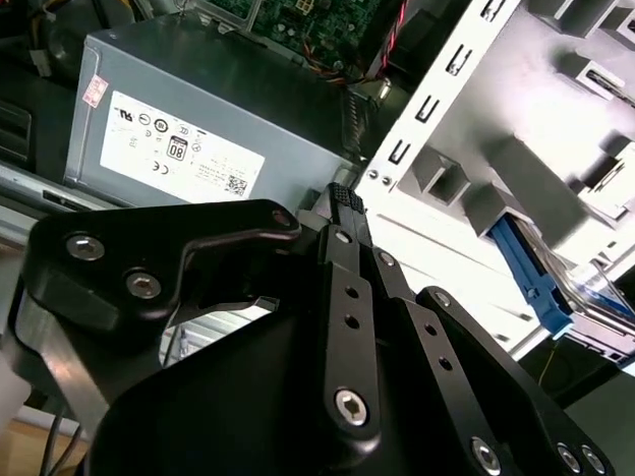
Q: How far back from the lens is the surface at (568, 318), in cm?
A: The camera is 25.0 cm from the surface at (568, 318).
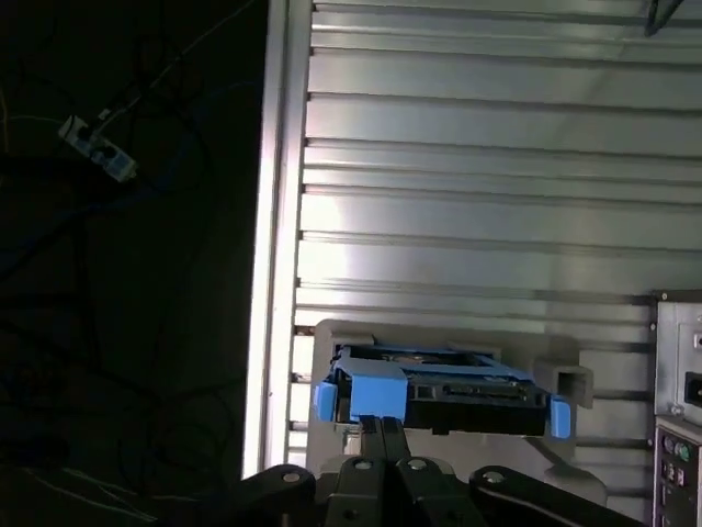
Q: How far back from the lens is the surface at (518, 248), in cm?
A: The camera is 36.6 cm from the surface at (518, 248).
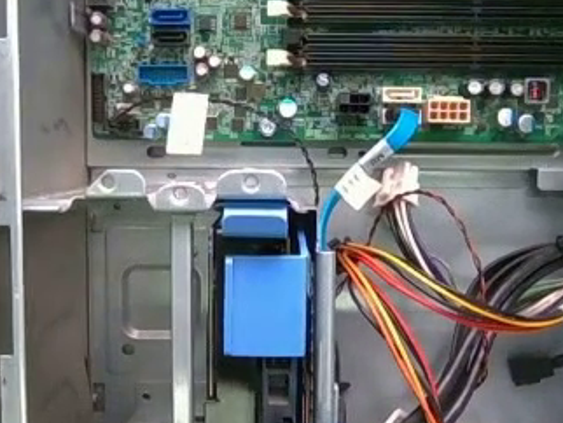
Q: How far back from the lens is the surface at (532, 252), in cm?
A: The camera is 28.9 cm from the surface at (532, 252).
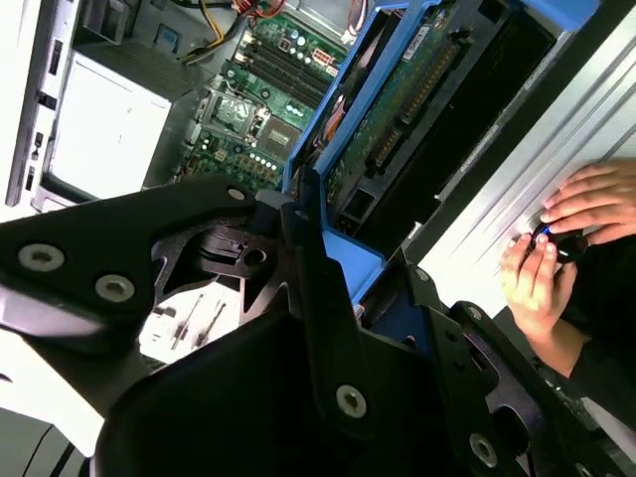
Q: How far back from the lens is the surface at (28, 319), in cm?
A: The camera is 6.2 cm from the surface at (28, 319).
